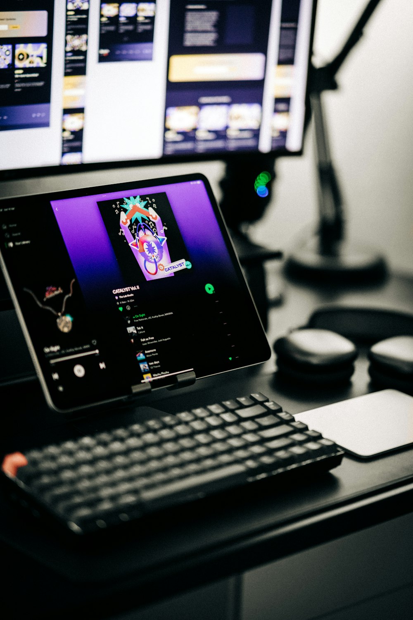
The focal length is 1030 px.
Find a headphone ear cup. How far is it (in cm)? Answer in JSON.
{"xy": [315, 358], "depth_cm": 119.5}
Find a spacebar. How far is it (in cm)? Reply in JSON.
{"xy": [193, 487], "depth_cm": 92.6}
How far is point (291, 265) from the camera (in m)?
1.655
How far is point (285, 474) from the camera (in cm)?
96.6
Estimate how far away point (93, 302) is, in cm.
110.9
